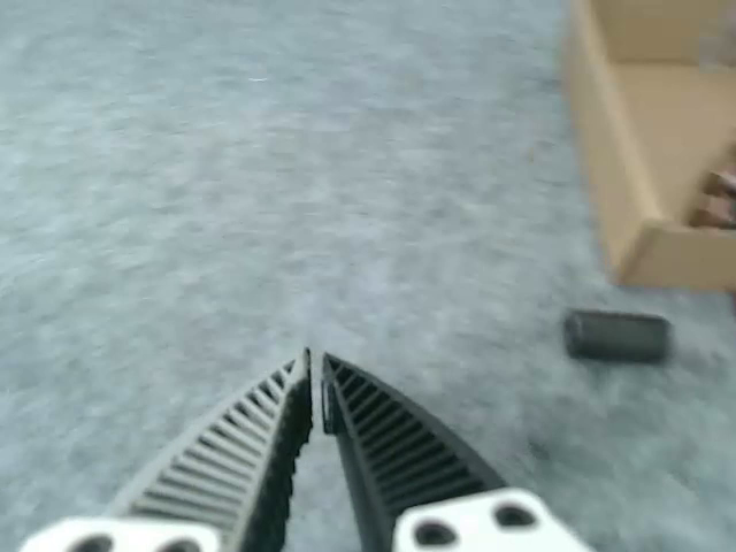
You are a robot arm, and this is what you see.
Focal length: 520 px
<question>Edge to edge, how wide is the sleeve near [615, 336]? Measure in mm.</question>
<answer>17 mm</answer>
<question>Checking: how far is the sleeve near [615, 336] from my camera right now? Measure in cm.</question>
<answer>17.4 cm</answer>
